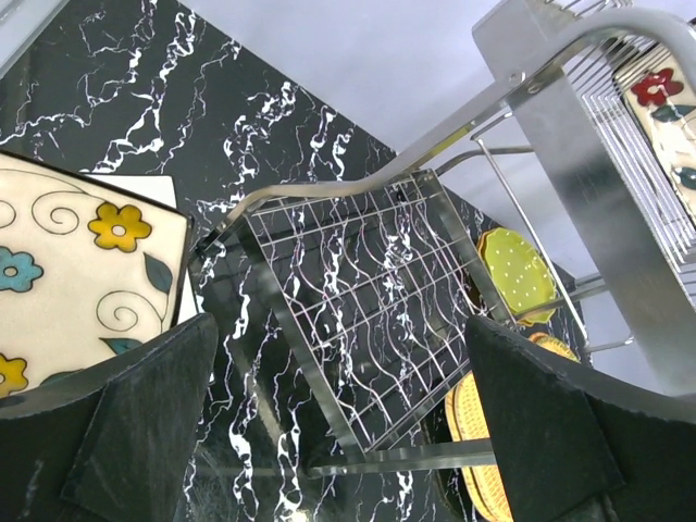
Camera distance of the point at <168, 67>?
The depth is 52.1 cm.
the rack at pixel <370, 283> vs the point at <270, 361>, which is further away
It's the rack at pixel <370, 283>.
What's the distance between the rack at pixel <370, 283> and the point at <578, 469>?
Somewhere around 52.4 cm.
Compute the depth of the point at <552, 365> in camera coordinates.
Close to 9.2 cm.
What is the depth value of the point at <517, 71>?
Its depth is about 19.9 cm.
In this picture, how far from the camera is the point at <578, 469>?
That's 7.8 cm.
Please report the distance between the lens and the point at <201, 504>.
36.9 cm, roughly.
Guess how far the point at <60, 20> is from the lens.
I'd say 45.6 cm.
